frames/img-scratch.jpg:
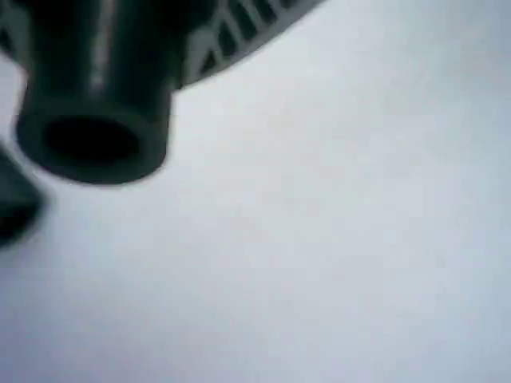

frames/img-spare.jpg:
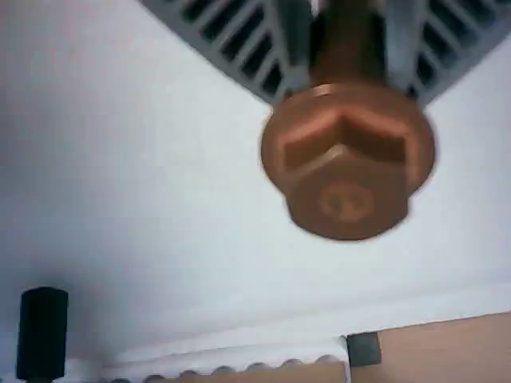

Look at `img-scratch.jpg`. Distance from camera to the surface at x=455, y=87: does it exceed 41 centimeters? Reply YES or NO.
NO.
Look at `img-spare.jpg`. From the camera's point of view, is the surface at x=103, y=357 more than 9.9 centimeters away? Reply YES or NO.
YES.
